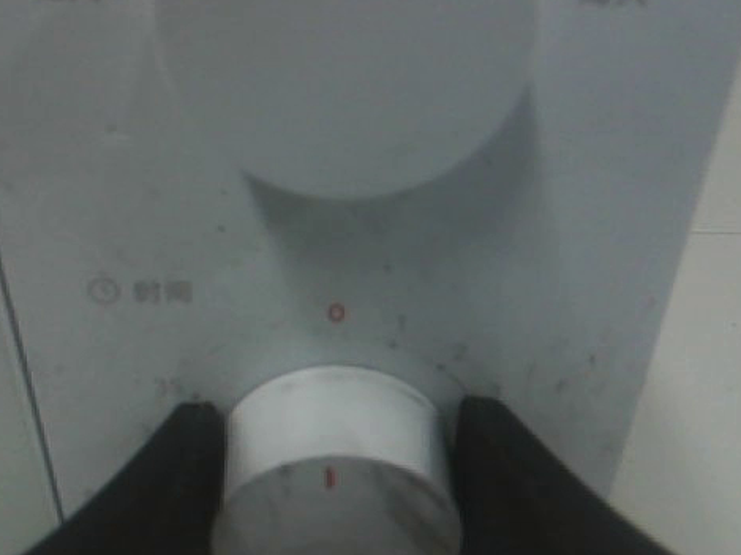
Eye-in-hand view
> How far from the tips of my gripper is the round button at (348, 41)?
Something like 6.9 centimeters.
